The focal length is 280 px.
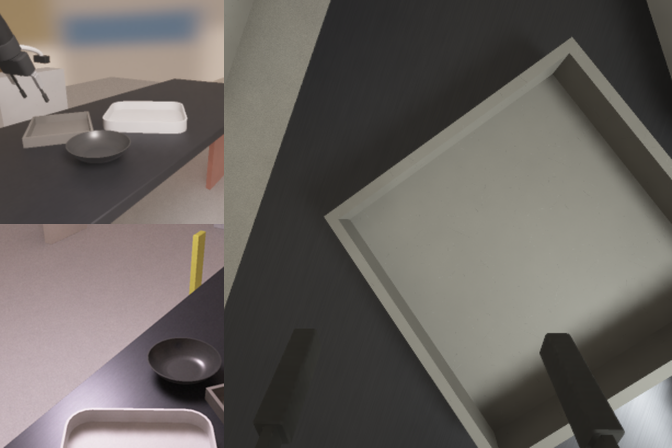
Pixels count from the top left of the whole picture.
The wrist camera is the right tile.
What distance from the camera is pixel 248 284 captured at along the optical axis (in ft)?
0.693

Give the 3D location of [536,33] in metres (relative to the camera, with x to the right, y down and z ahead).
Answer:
(0.064, -0.144, 0.221)

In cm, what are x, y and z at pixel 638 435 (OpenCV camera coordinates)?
(12.9, 14.7, 22.9)

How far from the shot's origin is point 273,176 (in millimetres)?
211

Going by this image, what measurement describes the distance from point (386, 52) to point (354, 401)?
275 mm

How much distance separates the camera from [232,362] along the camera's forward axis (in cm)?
21.2

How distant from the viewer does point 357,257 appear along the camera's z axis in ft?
0.612

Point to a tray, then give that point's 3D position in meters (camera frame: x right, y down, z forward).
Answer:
(546, 255), at (0.068, 0.022, 0.220)

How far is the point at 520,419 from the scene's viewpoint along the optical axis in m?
0.218

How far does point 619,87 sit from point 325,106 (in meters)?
0.223

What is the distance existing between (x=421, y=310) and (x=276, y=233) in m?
0.131

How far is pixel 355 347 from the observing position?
8.54 inches

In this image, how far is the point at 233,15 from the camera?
0.889m

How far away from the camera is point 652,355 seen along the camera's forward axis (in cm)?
20.8
